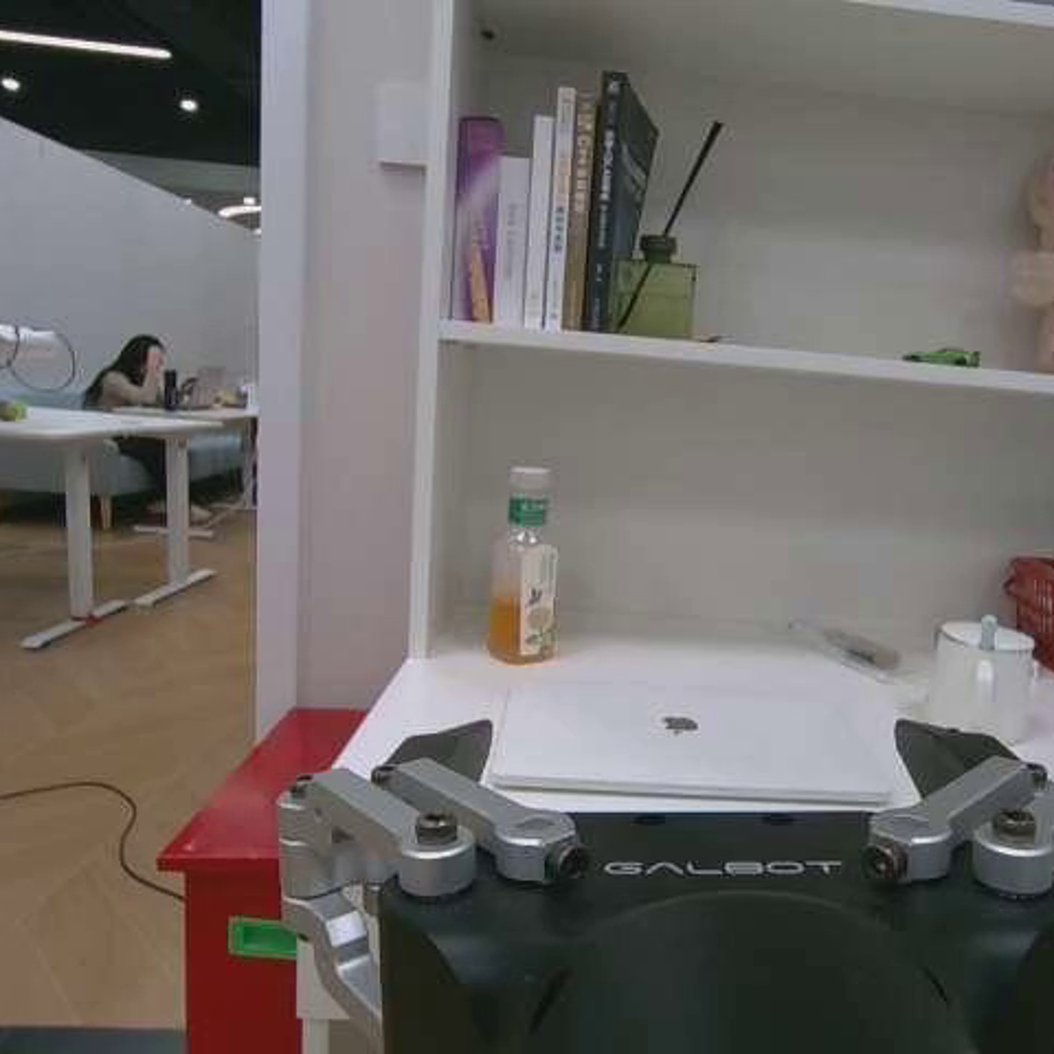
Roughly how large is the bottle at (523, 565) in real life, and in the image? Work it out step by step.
Real span ≈ 20.3 cm
Opposite edges: (520, 664), (526, 469)
Span in pixels = sqrt((526 - 520)^2 + (664 - 469)^2) = 195 px
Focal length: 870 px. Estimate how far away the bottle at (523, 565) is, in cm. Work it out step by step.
Depth = focal length * real span / span in pixels = 870 * 20.3 / 195 = 90.6 cm
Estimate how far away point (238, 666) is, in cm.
285.6
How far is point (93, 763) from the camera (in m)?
2.162
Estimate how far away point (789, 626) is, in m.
1.128
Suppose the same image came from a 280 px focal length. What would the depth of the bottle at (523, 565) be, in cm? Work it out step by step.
Depth = focal length * real span / span in pixels = 280 * 20.3 / 195 = 29.1 cm
